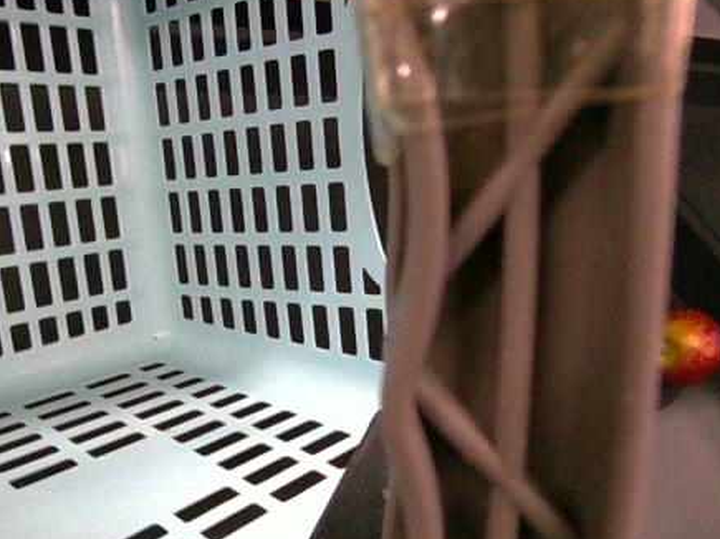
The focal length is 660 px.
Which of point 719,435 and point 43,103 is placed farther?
point 719,435

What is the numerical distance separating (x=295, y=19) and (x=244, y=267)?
0.12 meters

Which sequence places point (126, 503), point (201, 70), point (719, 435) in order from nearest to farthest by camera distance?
point (126, 503), point (201, 70), point (719, 435)

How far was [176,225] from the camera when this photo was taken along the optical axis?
348mm

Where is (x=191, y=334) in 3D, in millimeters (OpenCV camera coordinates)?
(-92, 36, 357)

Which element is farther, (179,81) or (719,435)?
(719,435)

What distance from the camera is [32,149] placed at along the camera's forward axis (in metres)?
0.31

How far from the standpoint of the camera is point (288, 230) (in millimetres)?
308

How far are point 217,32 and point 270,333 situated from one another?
0.473 ft

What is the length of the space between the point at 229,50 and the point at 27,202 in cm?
12.0

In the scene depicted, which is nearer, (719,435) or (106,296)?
(106,296)

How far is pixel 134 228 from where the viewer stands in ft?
1.14

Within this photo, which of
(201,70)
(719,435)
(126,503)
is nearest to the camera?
(126,503)

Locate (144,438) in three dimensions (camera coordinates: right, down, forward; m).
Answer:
(-0.092, 0.073, 0.277)

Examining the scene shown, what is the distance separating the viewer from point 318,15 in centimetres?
27.8

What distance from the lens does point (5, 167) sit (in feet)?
0.99

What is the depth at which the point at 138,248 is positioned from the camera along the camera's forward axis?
350 mm

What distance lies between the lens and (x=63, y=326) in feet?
1.07

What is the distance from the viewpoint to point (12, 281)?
30.9cm

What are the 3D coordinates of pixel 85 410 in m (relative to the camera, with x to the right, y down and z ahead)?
(-0.128, 0.066, 0.300)

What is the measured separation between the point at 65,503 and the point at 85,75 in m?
0.20

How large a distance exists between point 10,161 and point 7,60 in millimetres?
45

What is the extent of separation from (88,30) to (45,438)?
0.642 ft
